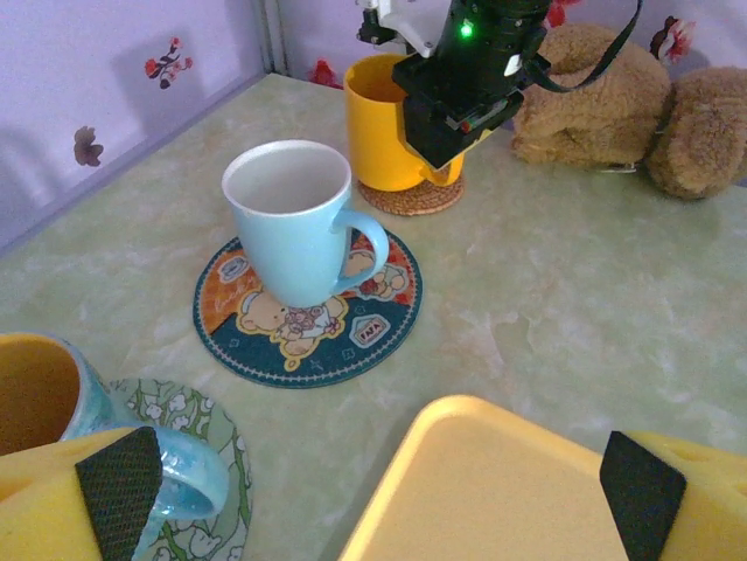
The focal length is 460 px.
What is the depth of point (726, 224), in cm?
42.0
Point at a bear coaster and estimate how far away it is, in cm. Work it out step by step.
Pixel: (276, 345)
Opposite edges: (194, 316), (419, 306)
Span in the image = √((419 − 194)² + (316 − 306)²) = 225 px
Physical span ≈ 17.3 cm
Depth = focal length × physical span ÷ span in the image = 460 × 17.3 ÷ 225 = 35.4 cm
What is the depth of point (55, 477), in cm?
7.0
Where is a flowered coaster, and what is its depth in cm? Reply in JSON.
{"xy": [165, 403], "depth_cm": 30.3}
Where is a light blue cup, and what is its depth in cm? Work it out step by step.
Pixel: (286, 187)
Opposite edges: (262, 145), (341, 291)
Span in the image = √((341 − 262)² + (291 − 145)²) = 166 px
Physical span ≈ 11.8 cm
Depth = focal length × physical span ÷ span in the image = 460 × 11.8 ÷ 166 = 32.7 cm
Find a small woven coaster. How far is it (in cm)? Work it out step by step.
Pixel: (424, 199)
Opposite edges: (366, 199), (461, 194)
Span in the image = √((461 − 366)² + (199 − 194)²) = 95 px
Physical span ≈ 9.1 cm
Depth = focal length × physical span ÷ span in the image = 460 × 9.1 ÷ 95 = 44.1 cm
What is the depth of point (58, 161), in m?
0.450
